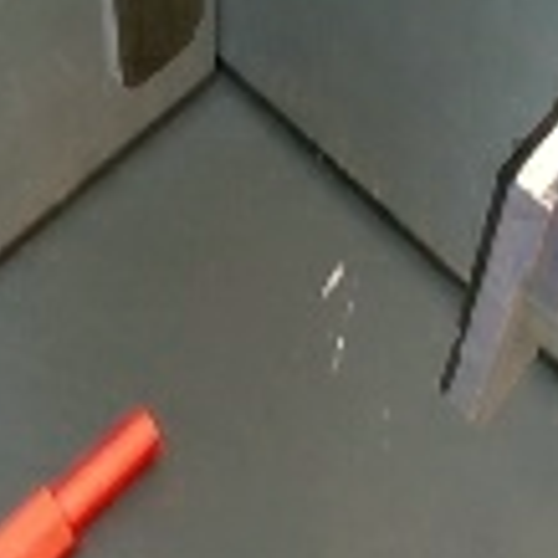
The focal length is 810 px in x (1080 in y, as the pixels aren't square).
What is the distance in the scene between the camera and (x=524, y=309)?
0.124 m

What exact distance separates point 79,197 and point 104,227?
2.2cm

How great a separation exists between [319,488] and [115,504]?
0.274 feet

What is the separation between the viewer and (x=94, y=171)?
40.4 cm

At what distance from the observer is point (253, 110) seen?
439 millimetres

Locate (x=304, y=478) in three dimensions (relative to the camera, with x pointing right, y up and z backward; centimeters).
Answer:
(1.0, -6.2, -32.9)

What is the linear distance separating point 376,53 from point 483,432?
150 millimetres

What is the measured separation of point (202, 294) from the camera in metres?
0.375

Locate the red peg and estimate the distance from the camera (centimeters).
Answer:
(38, 540), 29.1 centimeters

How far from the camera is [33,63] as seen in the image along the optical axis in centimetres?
38.4

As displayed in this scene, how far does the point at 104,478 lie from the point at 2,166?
13.4 centimetres

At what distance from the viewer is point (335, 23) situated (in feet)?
1.356

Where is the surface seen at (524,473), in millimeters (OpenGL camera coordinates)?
(102, -61, -333)

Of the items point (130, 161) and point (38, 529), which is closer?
point (38, 529)

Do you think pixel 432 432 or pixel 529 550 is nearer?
pixel 529 550

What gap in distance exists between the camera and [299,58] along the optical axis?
1.388 feet

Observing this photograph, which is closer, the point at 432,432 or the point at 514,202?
the point at 514,202

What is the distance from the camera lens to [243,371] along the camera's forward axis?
1.161ft
